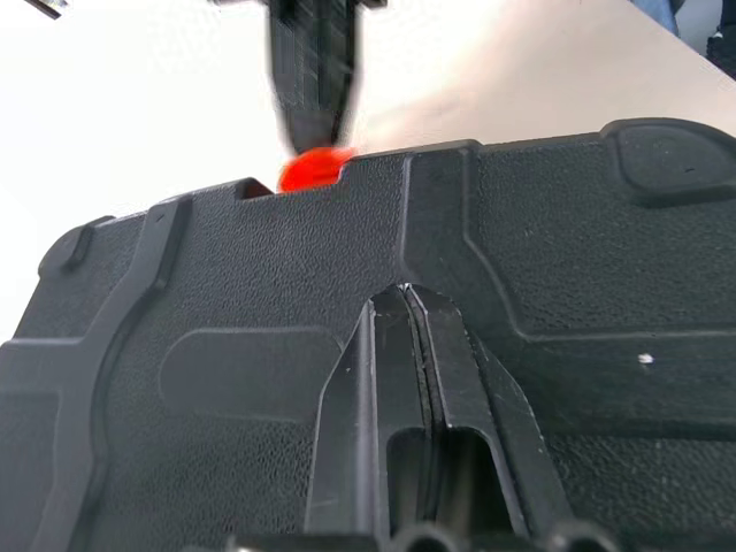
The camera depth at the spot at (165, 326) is 139 millimetres.
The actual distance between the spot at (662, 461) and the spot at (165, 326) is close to 130 millimetres.
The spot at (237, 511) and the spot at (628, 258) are 103 millimetres apart.
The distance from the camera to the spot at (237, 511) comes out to 102 millimetres.
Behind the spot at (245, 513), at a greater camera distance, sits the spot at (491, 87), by 99 millimetres.
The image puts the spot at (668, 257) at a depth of 96 millimetres.
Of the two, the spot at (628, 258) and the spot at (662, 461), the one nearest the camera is the spot at (662, 461).
